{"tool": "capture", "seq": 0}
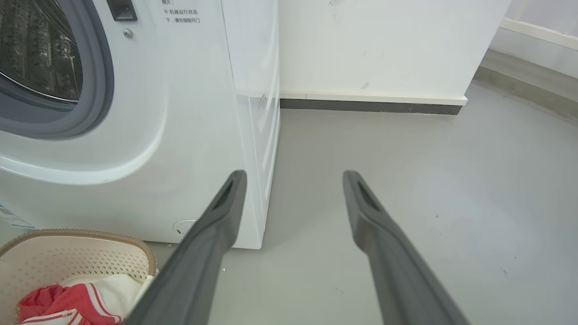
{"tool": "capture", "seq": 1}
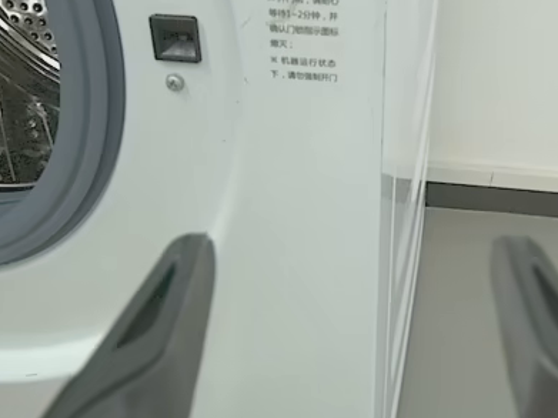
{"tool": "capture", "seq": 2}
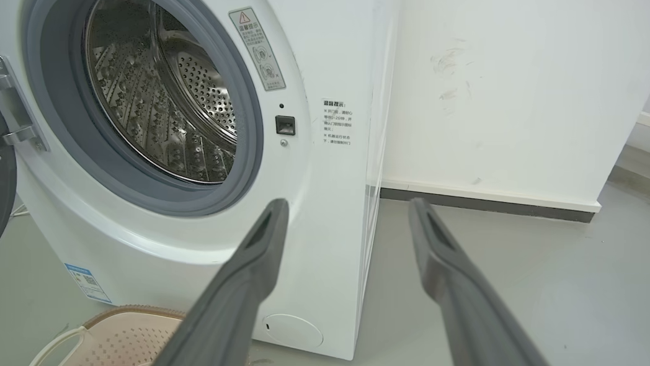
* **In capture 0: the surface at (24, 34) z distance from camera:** 460 millimeters
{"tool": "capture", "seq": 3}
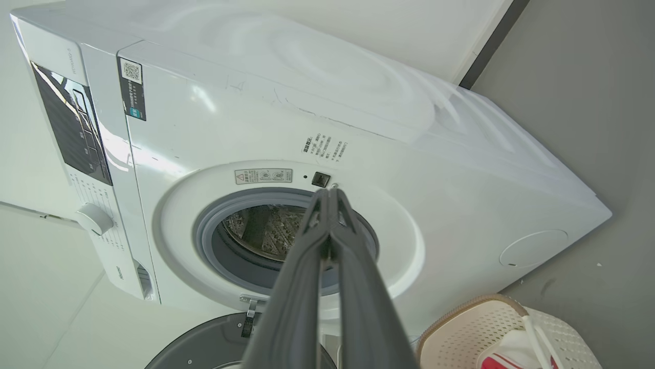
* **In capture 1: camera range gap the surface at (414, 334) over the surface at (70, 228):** 405 millimeters
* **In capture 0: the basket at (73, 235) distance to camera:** 432 millimeters
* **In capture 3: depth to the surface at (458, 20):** 725 millimeters
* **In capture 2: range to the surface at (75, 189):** 531 millimeters
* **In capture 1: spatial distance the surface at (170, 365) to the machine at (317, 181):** 254 millimeters
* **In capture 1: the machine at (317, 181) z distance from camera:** 341 millimeters
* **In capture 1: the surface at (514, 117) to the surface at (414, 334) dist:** 332 millimeters
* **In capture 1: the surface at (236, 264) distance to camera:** 385 millimeters
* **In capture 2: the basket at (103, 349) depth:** 539 millimeters
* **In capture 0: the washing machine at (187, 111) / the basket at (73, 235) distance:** 367 millimeters
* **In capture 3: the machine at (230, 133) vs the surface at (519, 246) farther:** The surface at (519, 246)
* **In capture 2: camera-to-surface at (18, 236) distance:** 950 millimeters
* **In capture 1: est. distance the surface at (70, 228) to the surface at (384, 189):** 197 millimeters
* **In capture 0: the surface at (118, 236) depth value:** 418 millimeters
